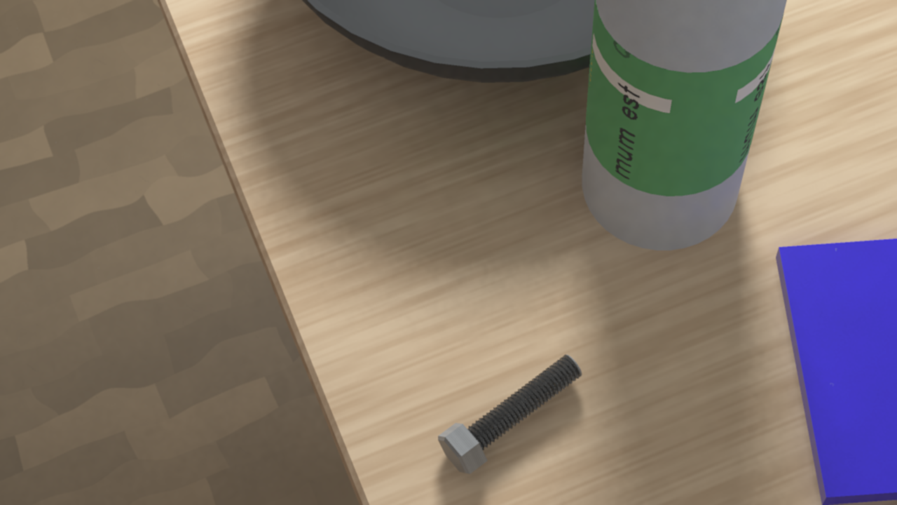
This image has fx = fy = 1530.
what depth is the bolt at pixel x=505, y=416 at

The scene depth at the bolt at pixel x=505, y=416 is 21 in.

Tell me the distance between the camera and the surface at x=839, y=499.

From the lens, the surface at x=839, y=499 is about 21 in away.

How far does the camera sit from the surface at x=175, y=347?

The picture puts the surface at x=175, y=347 at a depth of 62 in.

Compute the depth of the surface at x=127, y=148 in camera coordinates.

The picture puts the surface at x=127, y=148 at a depth of 66 in.

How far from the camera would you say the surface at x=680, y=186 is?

The surface at x=680, y=186 sits 21 in from the camera.

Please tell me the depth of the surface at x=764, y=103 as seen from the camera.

Measured from the camera, the surface at x=764, y=103 is 24 in away.

